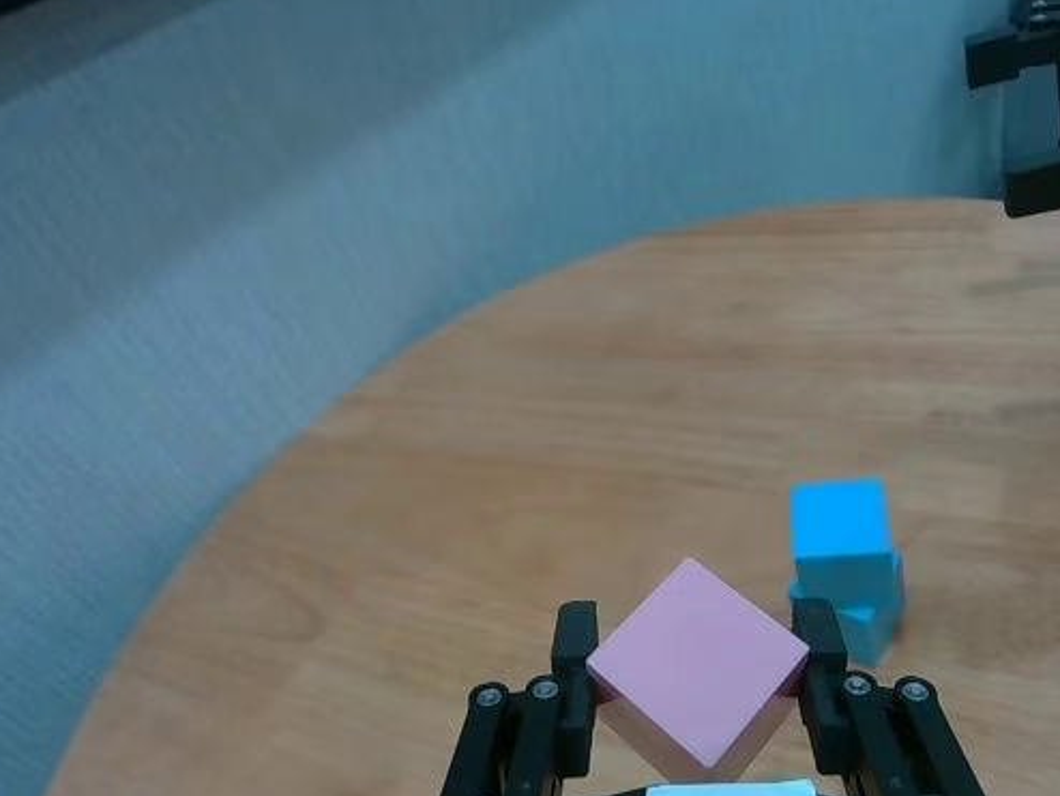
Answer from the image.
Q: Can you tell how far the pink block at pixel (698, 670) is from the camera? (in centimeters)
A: about 15.3 cm
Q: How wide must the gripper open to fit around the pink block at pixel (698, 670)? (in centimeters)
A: about 3.3 cm
